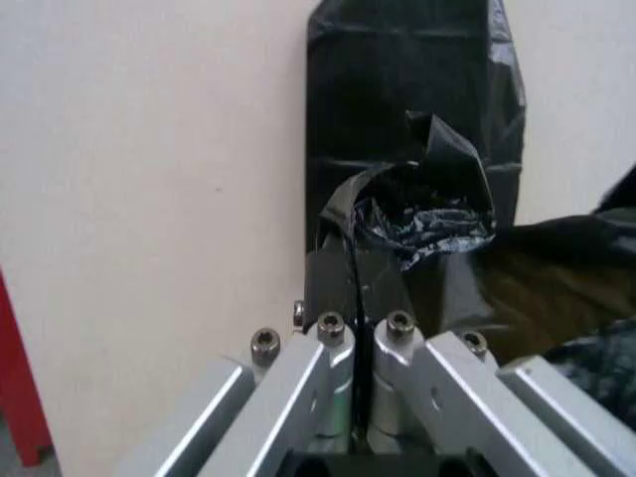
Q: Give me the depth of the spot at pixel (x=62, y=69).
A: 34.0 centimeters.
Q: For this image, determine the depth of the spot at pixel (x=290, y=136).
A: 40.8 centimeters.
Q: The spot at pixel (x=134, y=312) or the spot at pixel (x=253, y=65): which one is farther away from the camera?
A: The spot at pixel (x=134, y=312).
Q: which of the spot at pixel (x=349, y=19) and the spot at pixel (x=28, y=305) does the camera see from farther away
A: The spot at pixel (x=28, y=305).
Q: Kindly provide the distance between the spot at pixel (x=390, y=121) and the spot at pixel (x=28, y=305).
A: 49.4 centimeters.
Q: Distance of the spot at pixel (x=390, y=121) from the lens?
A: 38.7 centimeters.
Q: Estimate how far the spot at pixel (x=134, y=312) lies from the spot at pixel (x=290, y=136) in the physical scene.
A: 28.2 centimeters.
